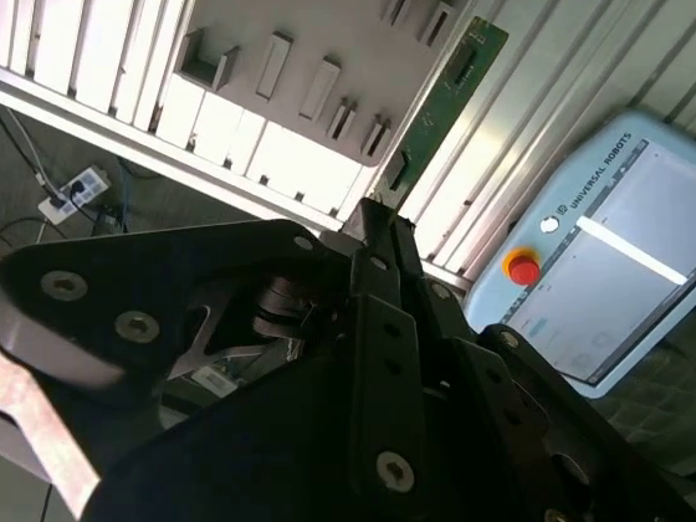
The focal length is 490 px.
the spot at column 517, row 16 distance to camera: 41.9cm.
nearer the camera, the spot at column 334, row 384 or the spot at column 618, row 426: The spot at column 334, row 384.
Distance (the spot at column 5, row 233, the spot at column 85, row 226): 28.7cm.
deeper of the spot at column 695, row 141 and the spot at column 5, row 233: The spot at column 5, row 233.
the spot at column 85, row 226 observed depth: 146.8cm.
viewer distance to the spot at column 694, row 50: 42.8cm.
